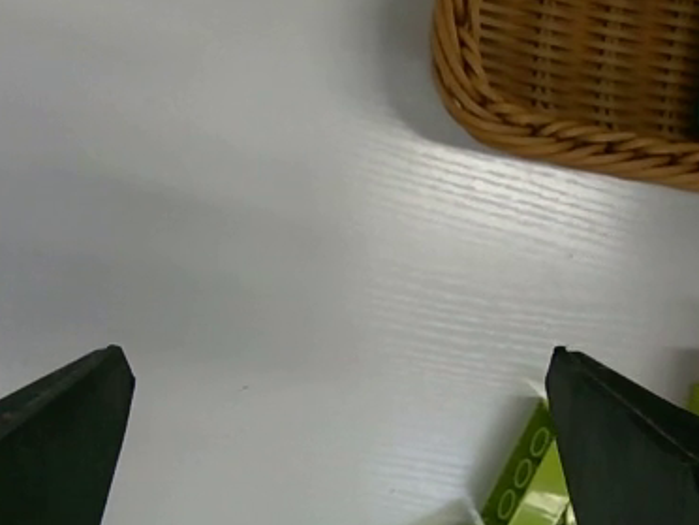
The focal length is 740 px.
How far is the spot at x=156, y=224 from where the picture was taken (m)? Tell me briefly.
0.308m or so.

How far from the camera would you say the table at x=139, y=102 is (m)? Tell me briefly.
I'd say 0.300m.

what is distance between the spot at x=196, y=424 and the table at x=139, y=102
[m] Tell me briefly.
Roughly 0.138m in a straight line.

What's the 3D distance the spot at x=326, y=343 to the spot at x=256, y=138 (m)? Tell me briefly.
About 0.092m apart.

